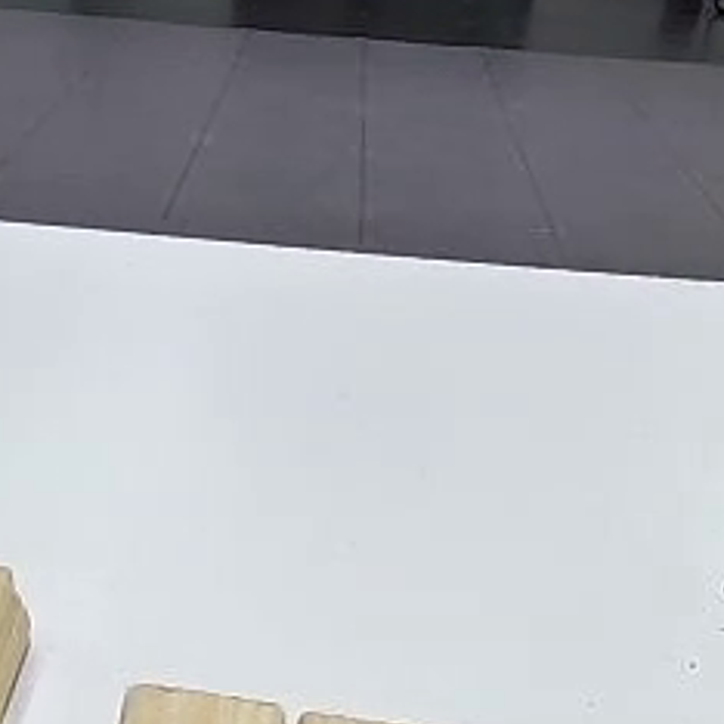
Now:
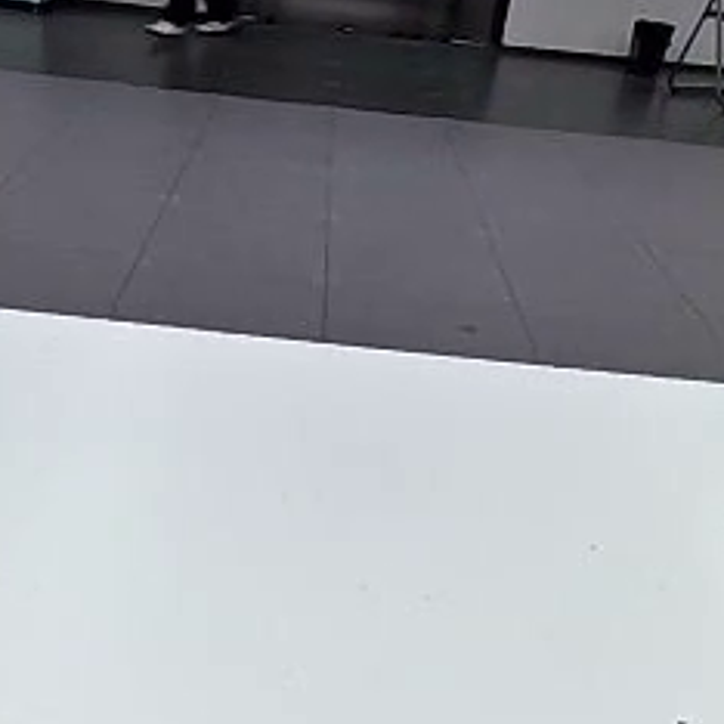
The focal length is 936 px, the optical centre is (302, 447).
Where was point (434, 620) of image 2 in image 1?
[489, 499]
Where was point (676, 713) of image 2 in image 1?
[721, 580]
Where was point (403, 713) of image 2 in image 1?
[463, 578]
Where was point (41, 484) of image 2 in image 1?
[114, 383]
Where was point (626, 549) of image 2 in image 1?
[673, 436]
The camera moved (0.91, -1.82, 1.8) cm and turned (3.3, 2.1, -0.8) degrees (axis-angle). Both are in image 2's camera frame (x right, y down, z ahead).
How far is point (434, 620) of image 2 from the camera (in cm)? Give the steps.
In image 1: (489, 499)
Lens distortion: small
Without the rotation = (489, 499) rotated by (-3.3, -2.1, 0.8) degrees = (453, 555)
Disparity in y = 555 - 620 = -65 px
Pixels from centre = 555 - 447 = 108 px
Depth = (focal length * move down - pixels from centre * move ahead) / disparity = (936 * (-1.82) - 108 * 1.8) / (-65) = (-1703.52 - 194.4) / (-65) = -1897.92 / (-65) = 29.2 cm
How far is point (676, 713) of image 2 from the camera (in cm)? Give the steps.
In image 1: (721, 580)
Lens distortion: small
Without the rotation = (721, 580) rotated by (-3.3, -2.1, 0.8) degrees = (682, 639)
Disparity in y = 639 - 713 = -74 px
Pixels from centre = 639 - 447 = 192 px
Depth = (focal length * move down - pixels from centre * move ahead) / disparity = (936 * (-1.82) - 192 * 1.8) / (-74) = (-1703.52 - 345.6) / (-74) = -2049.12 / (-74) = 27.7 cm
